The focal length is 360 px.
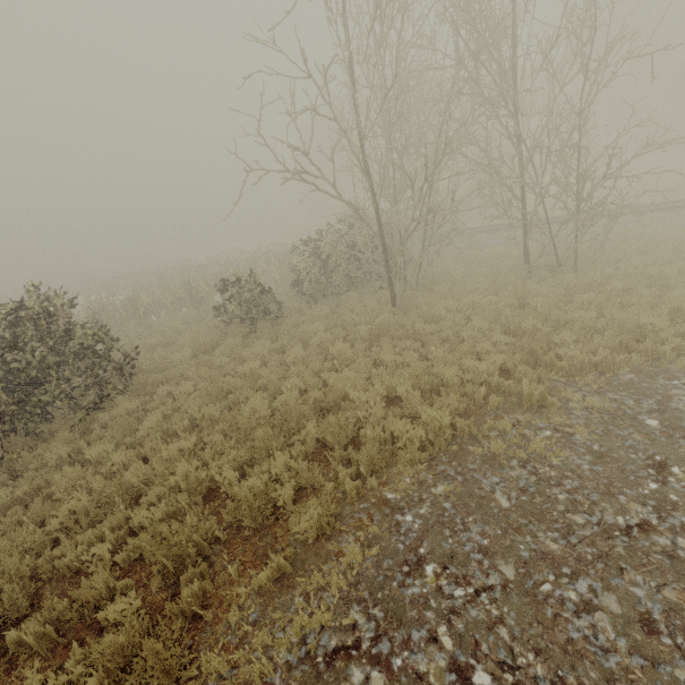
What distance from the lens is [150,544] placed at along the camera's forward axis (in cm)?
499

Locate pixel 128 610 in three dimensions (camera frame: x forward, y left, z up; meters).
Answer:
(4.16, 2.48, -3.11)

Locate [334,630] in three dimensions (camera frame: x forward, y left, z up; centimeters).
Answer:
(379, 9, -300)

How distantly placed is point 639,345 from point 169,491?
375 inches

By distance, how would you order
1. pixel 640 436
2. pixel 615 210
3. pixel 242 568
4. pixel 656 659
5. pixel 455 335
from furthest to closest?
pixel 615 210, pixel 455 335, pixel 640 436, pixel 242 568, pixel 656 659

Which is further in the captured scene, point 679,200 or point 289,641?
point 679,200

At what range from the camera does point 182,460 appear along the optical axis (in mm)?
6034

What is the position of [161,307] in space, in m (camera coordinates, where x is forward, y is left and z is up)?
(20.19, 10.21, 1.98)

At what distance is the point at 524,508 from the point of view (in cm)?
470

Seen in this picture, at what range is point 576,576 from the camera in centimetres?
384

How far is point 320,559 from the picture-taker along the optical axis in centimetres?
456

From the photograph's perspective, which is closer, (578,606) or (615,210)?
(578,606)

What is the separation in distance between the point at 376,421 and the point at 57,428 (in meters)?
7.52

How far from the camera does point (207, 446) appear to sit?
265 inches

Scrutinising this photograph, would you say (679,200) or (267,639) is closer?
(267,639)

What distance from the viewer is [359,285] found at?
1626cm

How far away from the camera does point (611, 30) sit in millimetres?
29147

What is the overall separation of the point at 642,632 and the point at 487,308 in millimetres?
8171

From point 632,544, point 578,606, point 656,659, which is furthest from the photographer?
point 632,544

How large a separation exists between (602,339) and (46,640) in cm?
1070

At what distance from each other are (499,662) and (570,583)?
1130 mm

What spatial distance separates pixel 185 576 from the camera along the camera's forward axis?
4.37m
